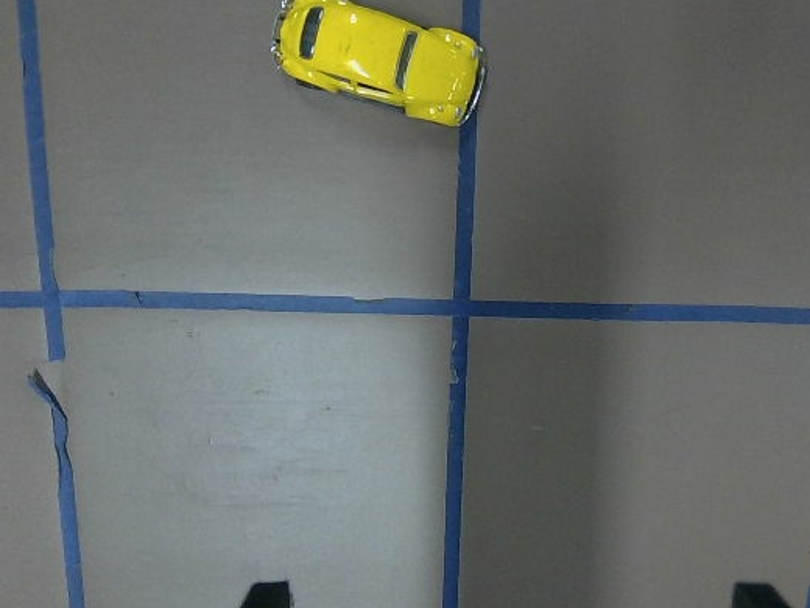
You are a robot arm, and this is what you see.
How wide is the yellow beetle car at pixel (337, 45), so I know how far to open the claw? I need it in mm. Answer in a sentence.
The yellow beetle car at pixel (337, 45) is approximately 44 millimeters in width.
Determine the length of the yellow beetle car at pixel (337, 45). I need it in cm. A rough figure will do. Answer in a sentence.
The actual length of the yellow beetle car at pixel (337, 45) is close to 12 centimeters.
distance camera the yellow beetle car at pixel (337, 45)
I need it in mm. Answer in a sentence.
The distance from the camera to the yellow beetle car at pixel (337, 45) is 379 millimeters.
